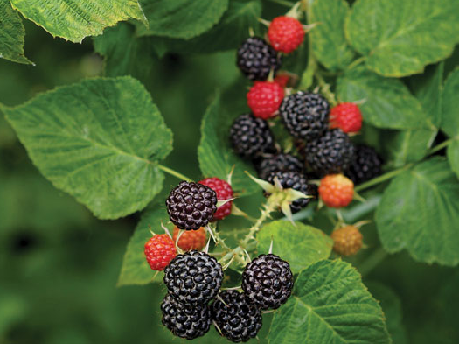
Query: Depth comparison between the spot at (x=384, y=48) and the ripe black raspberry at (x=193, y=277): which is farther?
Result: the spot at (x=384, y=48)
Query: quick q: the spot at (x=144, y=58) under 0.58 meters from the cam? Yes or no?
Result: yes
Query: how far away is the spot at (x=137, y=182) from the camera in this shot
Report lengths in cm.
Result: about 27.6 centimeters
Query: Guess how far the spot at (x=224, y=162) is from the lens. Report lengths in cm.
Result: about 27.5 centimeters
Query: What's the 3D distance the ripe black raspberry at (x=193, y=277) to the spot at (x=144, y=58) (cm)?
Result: about 9.7 centimeters
